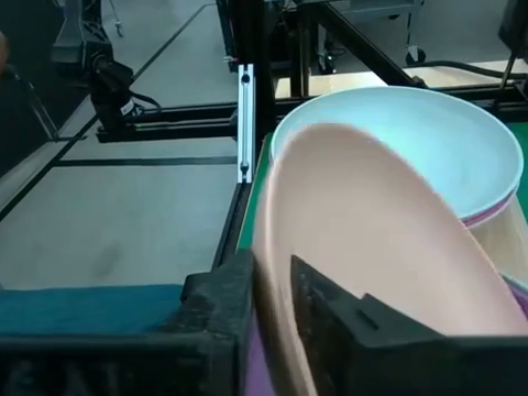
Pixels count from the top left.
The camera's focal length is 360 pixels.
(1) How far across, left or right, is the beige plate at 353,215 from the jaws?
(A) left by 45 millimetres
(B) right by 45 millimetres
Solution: (B)
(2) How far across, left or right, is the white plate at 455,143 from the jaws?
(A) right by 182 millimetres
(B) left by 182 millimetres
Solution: (A)
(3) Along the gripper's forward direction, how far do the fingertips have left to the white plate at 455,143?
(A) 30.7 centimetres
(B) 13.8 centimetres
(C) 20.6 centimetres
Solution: (C)
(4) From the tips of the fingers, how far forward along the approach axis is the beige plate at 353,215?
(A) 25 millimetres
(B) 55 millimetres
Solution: (B)
